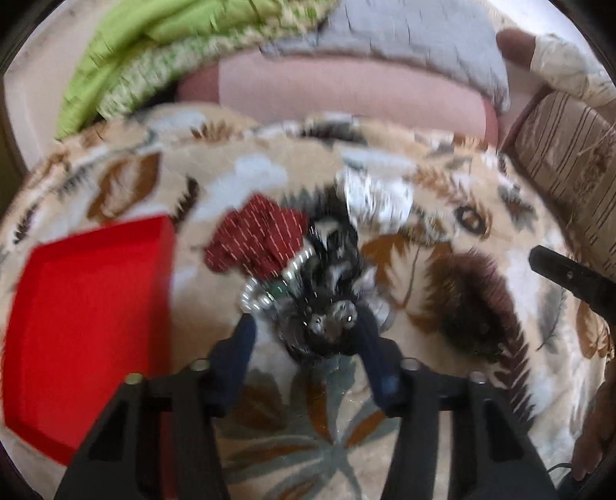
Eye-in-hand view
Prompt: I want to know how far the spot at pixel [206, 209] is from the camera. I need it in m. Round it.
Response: 0.25m

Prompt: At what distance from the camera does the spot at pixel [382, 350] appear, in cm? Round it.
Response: 9cm

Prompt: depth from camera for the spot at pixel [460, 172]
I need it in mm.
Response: 366mm

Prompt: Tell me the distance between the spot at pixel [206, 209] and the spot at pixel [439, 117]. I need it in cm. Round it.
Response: 51cm

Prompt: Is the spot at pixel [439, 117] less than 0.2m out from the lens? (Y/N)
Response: N

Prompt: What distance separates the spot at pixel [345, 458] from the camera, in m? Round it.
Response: 0.11m

